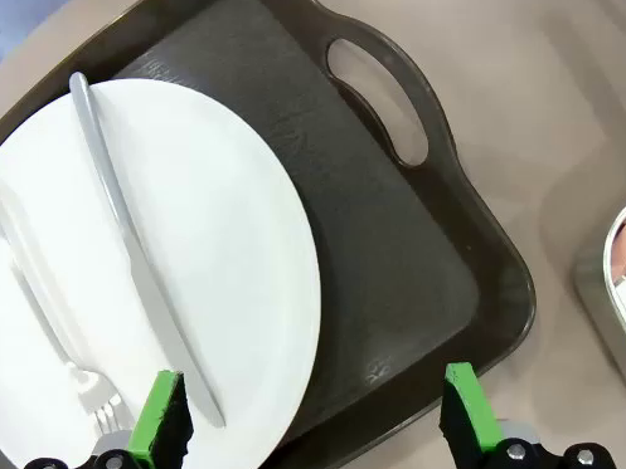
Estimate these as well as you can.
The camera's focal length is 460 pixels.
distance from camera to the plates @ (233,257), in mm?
228mm.
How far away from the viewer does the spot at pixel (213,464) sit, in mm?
Maybe 214mm.
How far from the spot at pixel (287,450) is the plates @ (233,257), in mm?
The distance is about 106mm.
